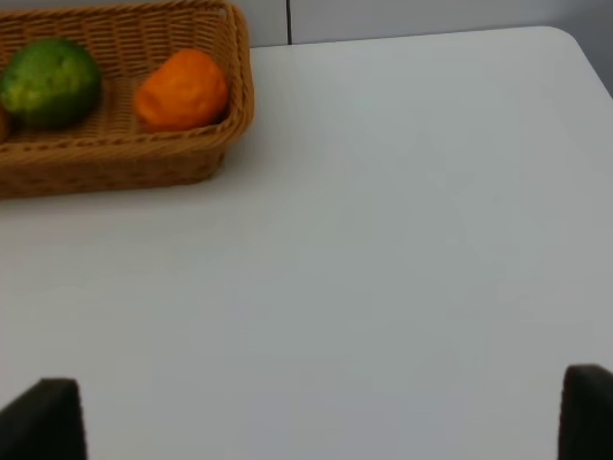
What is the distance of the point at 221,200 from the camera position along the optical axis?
0.544 metres

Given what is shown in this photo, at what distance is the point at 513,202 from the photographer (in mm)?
536

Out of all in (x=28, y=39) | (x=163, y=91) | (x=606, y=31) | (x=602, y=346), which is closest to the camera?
(x=602, y=346)

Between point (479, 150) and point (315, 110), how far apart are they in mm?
148

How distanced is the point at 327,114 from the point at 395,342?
0.249m

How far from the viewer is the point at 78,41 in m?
0.615

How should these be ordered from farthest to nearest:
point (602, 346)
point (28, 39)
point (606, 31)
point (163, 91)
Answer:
point (606, 31) → point (28, 39) → point (163, 91) → point (602, 346)

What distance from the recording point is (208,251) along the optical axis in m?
0.507

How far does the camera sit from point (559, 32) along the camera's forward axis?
2.321ft

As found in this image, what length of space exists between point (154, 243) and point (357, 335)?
169 millimetres

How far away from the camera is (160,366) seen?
0.439m

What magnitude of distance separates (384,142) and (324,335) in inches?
8.16

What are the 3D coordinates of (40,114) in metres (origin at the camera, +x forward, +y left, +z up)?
(0.555, 0.212, 0.092)

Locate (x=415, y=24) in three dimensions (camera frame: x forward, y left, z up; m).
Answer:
(0.701, -0.110, 0.206)

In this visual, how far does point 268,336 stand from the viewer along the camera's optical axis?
45.3cm

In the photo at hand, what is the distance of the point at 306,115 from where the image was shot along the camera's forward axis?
620mm

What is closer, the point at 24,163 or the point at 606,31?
the point at 24,163

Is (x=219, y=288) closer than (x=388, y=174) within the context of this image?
Yes

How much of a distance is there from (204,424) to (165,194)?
0.680 feet

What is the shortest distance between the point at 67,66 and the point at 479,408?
1.326ft

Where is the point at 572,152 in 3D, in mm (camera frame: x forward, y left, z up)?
(578, -218, 64)

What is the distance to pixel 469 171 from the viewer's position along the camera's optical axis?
1.847 ft

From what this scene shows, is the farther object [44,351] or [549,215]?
[549,215]
